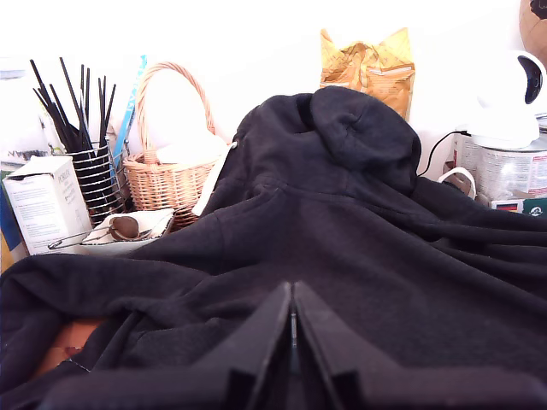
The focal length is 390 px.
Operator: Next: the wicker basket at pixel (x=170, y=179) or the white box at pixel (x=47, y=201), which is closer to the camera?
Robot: white box
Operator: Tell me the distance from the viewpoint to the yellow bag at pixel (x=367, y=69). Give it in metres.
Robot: 0.624
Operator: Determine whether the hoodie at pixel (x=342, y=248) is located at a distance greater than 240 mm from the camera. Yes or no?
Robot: yes
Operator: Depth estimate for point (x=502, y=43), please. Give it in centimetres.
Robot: 66.0
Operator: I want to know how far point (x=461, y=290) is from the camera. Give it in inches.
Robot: 16.1
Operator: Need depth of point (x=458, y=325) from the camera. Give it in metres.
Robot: 0.368
